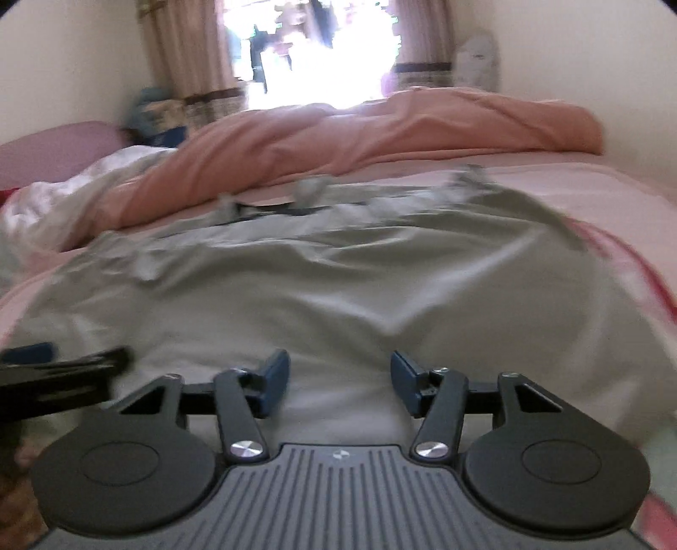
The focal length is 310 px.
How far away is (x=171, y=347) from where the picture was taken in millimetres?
198

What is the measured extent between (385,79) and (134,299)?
274.1 centimetres

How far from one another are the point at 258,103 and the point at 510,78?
2.084m

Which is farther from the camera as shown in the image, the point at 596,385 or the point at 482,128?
the point at 482,128

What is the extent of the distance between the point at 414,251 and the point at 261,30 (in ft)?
11.160

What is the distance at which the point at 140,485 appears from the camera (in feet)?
0.129

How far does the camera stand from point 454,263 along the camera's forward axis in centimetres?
20.8

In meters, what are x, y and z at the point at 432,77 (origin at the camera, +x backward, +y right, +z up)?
(-2.185, 0.779, 1.744)

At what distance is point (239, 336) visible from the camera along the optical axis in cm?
19.9

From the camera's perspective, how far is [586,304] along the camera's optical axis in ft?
0.524

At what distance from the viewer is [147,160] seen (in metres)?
0.758

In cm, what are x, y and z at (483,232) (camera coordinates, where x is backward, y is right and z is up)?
(-22.1, 10.8, 3.9)

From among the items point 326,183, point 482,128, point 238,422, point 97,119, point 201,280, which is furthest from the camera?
point 97,119

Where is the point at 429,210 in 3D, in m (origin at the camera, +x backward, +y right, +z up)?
(-0.256, 0.076, 0.062)

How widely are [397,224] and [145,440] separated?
234 mm

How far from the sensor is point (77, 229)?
1.943 feet

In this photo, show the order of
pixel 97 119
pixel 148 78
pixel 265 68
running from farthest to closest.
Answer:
pixel 265 68, pixel 148 78, pixel 97 119

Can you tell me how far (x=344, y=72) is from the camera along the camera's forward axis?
265.1cm

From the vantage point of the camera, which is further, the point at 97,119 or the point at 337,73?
the point at 337,73

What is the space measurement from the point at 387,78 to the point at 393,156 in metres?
2.098

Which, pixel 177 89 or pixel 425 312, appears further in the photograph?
pixel 177 89

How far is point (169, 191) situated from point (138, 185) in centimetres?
9.6

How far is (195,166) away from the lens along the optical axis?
2.050 feet
